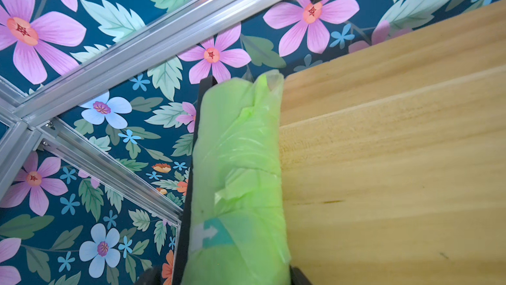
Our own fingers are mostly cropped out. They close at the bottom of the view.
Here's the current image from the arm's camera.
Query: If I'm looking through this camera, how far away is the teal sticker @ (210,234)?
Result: roughly 8.6 cm
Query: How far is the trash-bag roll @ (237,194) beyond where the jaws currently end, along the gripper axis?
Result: roughly 1.3 cm
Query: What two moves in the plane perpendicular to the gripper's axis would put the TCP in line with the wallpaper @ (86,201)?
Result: 25.9 cm left, 16.8 cm down
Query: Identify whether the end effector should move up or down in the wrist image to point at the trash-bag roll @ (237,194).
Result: up
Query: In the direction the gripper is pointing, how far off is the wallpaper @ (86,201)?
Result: roughly 26.4 cm
